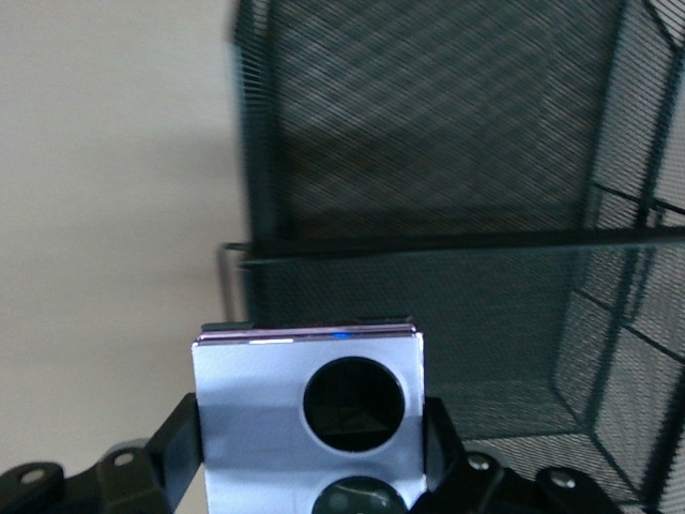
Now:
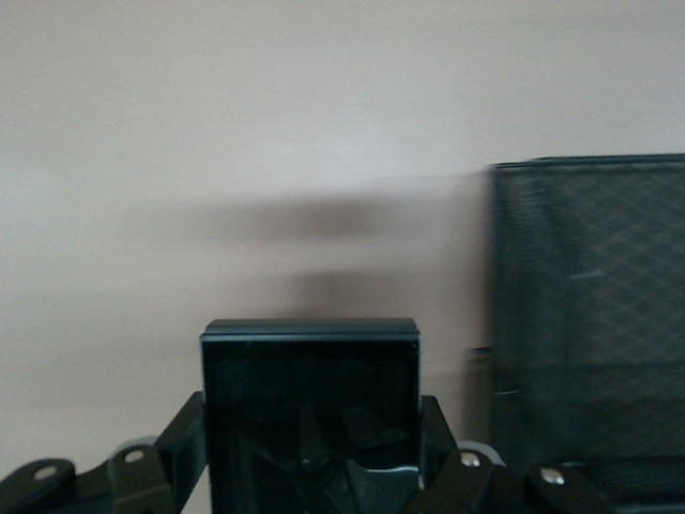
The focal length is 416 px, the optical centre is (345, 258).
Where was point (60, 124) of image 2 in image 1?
out of view
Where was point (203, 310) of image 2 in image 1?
out of view
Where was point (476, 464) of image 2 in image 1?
on the gripper
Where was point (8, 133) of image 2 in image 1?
out of view
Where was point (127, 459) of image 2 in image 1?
on the gripper
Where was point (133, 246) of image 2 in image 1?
out of view
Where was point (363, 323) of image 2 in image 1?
moved
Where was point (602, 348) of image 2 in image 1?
[406, 189]
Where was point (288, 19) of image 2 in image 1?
out of view
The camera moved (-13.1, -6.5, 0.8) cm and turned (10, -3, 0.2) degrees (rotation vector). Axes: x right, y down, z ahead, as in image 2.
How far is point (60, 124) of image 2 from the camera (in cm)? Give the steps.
In image 1: out of view, so can't triangulate
Depth by eye ~ 28.0 cm
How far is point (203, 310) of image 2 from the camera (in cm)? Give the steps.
In image 1: out of view, so can't triangulate
Depth by eye ~ 30.3 cm
